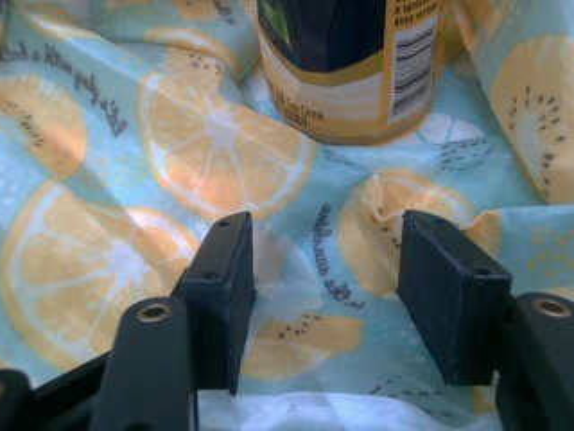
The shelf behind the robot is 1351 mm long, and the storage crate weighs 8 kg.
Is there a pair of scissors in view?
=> No, there isn't.
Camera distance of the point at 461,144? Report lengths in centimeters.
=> Around 13.2 centimetres.
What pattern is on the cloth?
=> The cloth is printed with fruit slices and bits of writing.
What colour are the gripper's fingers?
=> The gripper's fingers are black.
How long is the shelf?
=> 1351 mm.
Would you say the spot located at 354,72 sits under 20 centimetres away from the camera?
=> Yes.
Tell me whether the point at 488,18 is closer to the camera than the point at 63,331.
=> No.
